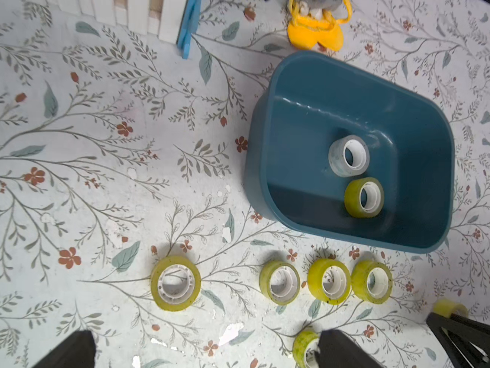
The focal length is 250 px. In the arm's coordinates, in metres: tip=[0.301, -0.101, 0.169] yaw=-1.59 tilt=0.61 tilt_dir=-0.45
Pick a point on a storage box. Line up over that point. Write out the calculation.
Storage box: at (306, 96)
Where the gripper would land: (168, 270)
Gap right in the image: about 0.164 m
Gap up in the image: about 0.185 m
Image right, in the arm's axes = (cos(yaw), sin(yaw)) = (cos(-1.59), sin(-1.59)) = (-0.019, -1.000)
Image up, in the arm's axes = (-sin(yaw), cos(yaw)) = (1.000, -0.019)
Move = gap right * image right + gap up * image up = 0.164 * (-0.019, -1.000) + 0.185 * (1.000, -0.019) = (0.182, -0.168) m
Goal = tip + move = (0.301, -0.101) + (0.182, -0.168) = (0.483, -0.269) m
Length of the move = sqrt(0.182^2 + (-0.168)^2) = 0.248 m
Already lined up (within 0.02 m)? 0.248 >= 0.02, so no
